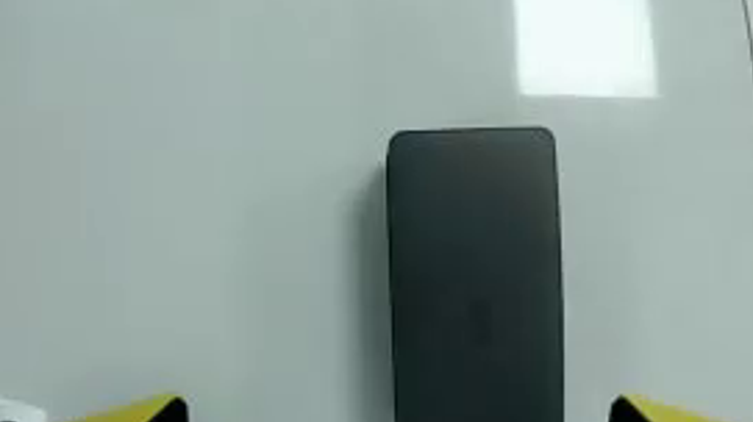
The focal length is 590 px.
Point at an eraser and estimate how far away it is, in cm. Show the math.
Location: (470, 315)
Endpoints: (389, 322), (561, 316)
Apparent span = √((561 - 389)² + (322 - 316)²) = 172 px
Real span ≈ 4.7 cm
Depth = focal length × real span / apparent span = 590 × 4.7 / 172 = 16.1 cm
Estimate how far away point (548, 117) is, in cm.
19.7
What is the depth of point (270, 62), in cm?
20.0
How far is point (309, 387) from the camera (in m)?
0.191
